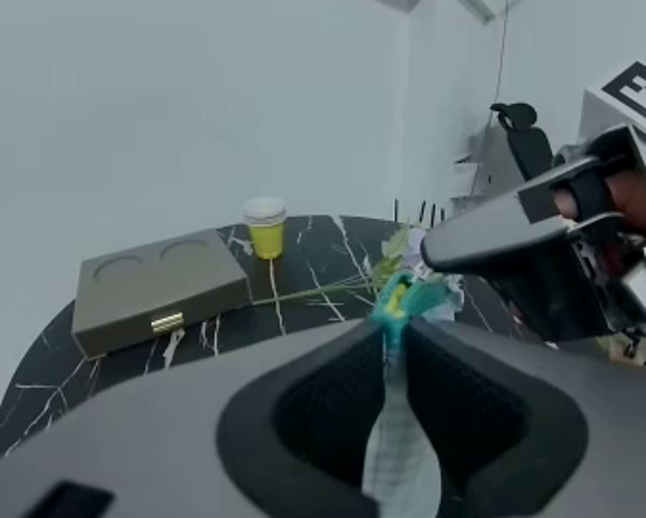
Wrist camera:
[request] nearer the camera? point (x=211, y=246) or point (x=303, y=91)
[reply] Point (x=211, y=246).
[request] Does the gap between the lens and point (x=508, y=329) exceed 60 cm? Answer yes or no.
[reply] No.
[request] Determine the distance from point (x=508, y=329) to point (x=576, y=302).
[reply] Approximately 27.2 cm.
[request] How far into the scene is point (x=183, y=336), counting from the camera?
[reply] Approximately 40.2 cm.
[request] Which has the larger depth value, point (x=457, y=169) or point (x=280, y=33)?
[reply] Point (x=457, y=169).
[request] how far away is point (x=576, y=302) from the camera in this shot
[reply] Approximately 13.9 cm.
